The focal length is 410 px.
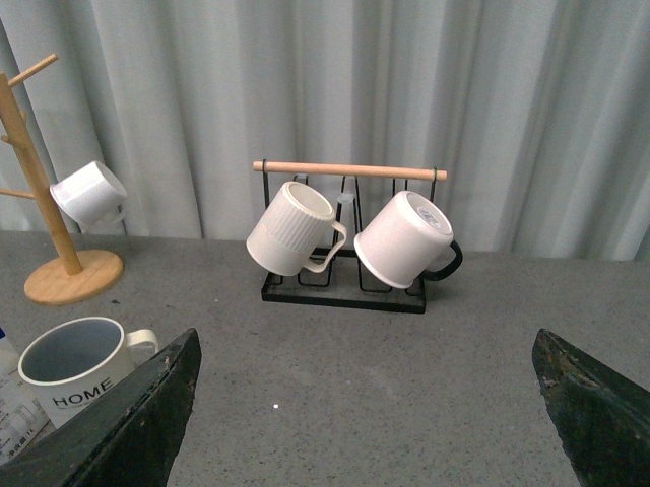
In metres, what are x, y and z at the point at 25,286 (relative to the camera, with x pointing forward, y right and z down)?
(0.578, -0.433, 0.055)

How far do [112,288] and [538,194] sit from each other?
2.247 feet

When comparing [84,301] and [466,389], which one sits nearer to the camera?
[466,389]

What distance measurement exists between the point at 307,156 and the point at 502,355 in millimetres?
406

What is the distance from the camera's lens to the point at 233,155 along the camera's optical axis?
2.076 feet

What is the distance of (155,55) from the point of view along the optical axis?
0.550 metres

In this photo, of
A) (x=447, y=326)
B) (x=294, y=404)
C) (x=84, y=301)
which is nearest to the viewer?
(x=294, y=404)

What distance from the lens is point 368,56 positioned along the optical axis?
56.5cm

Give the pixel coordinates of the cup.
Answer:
[76, 367]

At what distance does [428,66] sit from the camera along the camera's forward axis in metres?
0.551

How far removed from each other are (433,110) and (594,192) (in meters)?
0.285

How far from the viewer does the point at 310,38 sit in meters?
0.560

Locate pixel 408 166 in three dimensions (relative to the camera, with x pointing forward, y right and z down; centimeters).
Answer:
(63.6, 13.1, -12.8)

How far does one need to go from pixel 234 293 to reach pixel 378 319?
207 millimetres

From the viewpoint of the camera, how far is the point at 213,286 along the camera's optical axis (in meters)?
0.592

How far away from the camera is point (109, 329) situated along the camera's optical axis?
38.1 cm

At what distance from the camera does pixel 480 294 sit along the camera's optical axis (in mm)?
577

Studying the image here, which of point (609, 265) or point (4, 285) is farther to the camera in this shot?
point (609, 265)
